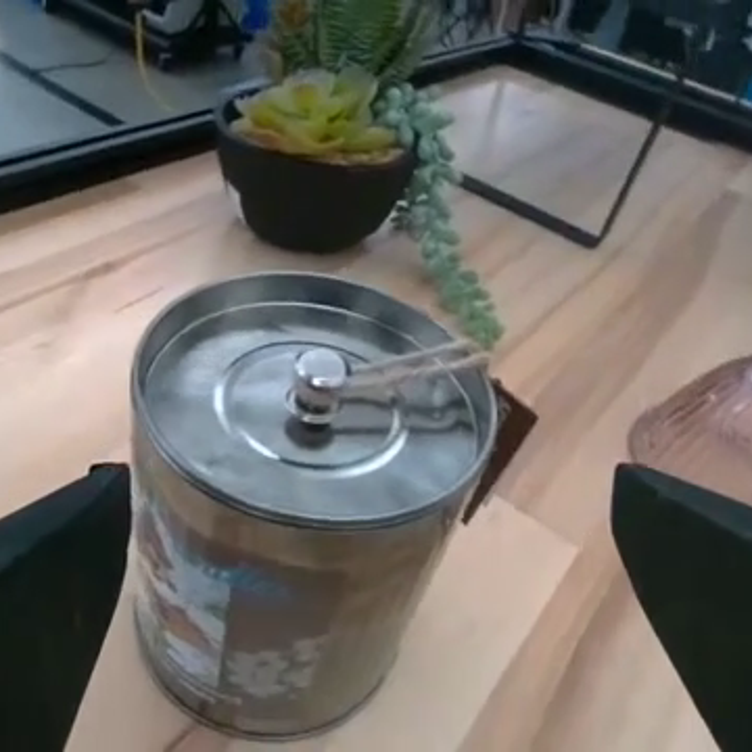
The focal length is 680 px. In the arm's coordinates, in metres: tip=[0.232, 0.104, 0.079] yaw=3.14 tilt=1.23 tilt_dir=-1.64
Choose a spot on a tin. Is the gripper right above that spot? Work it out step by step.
Tin: pixel (312, 502)
Spot straight below the gripper: (323, 660)
Offset right in the image ≈ -0.009 m
Offset up in the image ≈ 0.010 m
Image right, in the arm's axes = (cos(yaw), sin(yaw)) = (cos(3.14), sin(3.14)) = (-1.000, 0.002)
Image up, in the arm's axes = (-sin(yaw), cos(yaw)) = (-0.002, -1.000)
Move = offset right × image right + offset up × image up = -0.009 × (-1.000, 0.002) + 0.010 × (-0.002, -1.000) = (0.009, -0.010) m
New position = tip + move = (0.232, 0.104) + (0.009, -0.010) = (0.241, 0.094) m
Distance to move = √(0.009² + (-0.010)²) = 0.013 m
Lined up (within 0.02 m)? 0.013 < 0.02, so yes
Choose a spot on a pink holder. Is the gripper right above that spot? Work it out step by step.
Pink holder: pixel (742, 397)
Spot straight below the gripper: (323, 660)
Offset right in the image ≈ 0.155 m
Offset up in the image ≈ 0.111 m
Image right, in the arm's axes = (cos(yaw), sin(yaw)) = (cos(3.14), sin(3.14)) = (-1.000, 0.002)
Image up, in the arm's axes = (-sin(yaw), cos(yaw)) = (-0.002, -1.000)
Move = offset right × image right + offset up × image up = 0.155 × (-1.000, 0.002) + 0.111 × (-0.002, -1.000) = (-0.155, -0.111) m
New position = tip + move = (0.232, 0.104) + (-0.155, -0.111) = (0.077, -0.007) m
Distance to move = √((-0.155)² + (-0.111)²) = 0.191 m
Lined up (within 0.02 m)? 0.191 ≥ 0.02, so no
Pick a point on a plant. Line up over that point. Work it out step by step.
Plant: pixel (324, 126)
Spot straight below the gripper: (323, 660)
Offset right in the image ≈ -0.004 m
Offset up in the image ≈ 0.225 m
Image right, in the arm's axes = (cos(yaw), sin(yaw)) = (cos(3.14), sin(3.14)) = (-1.000, 0.002)
Image up, in the arm's axes = (-sin(yaw), cos(yaw)) = (-0.002, -1.000)
Move = offset right × image right + offset up × image up = -0.004 × (-1.000, 0.002) + 0.225 × (-0.002, -1.000) = (0.004, -0.225) m
New position = tip + move = (0.232, 0.104) + (0.004, -0.225) = (0.236, -0.121) m
Distance to move = √(0.004² + (-0.225)²) = 0.225 m
Lined up before the move (within 0.02 m)? 0.225 ≥ 0.02, so no
